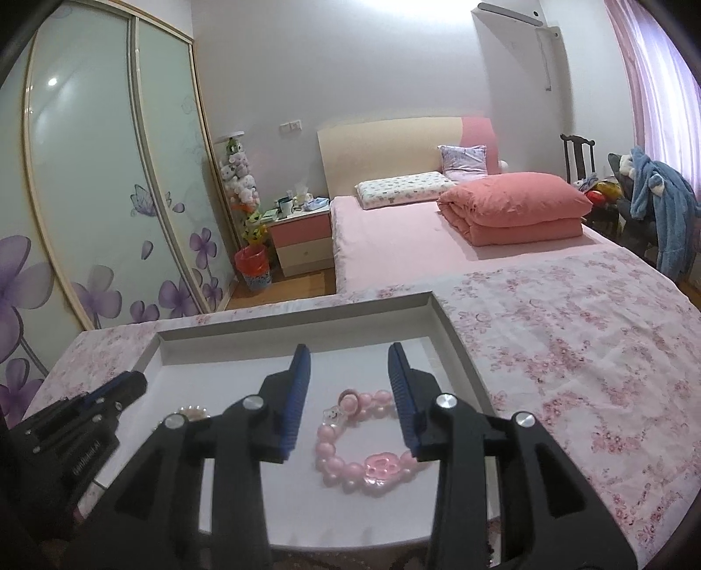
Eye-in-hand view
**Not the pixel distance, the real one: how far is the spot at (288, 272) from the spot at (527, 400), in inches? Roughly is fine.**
78 inches.

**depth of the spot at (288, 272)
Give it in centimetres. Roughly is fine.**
205 centimetres.

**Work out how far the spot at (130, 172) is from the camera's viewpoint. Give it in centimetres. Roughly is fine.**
94 centimetres.

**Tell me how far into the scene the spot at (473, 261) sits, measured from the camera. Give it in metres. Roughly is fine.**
0.96 metres.

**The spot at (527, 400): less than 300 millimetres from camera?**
Yes.

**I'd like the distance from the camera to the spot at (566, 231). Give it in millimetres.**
947 millimetres.

